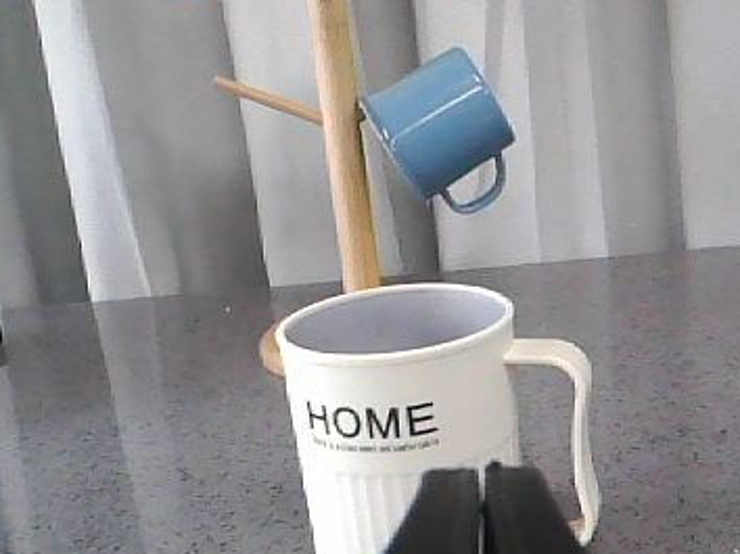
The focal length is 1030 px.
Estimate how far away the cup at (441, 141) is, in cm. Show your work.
True span ~ 6.8 cm
Endpoints: (398, 166), (500, 109)
Span in pixels = sqrt((500 - 398)**2 + (166 - 109)**2) = 117 px
Distance = focal length * true span / span in pixels = 1030 * 6.8 / 117 = 59.9 cm
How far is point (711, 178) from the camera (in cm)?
76.2
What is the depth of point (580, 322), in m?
0.63
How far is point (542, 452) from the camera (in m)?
0.47
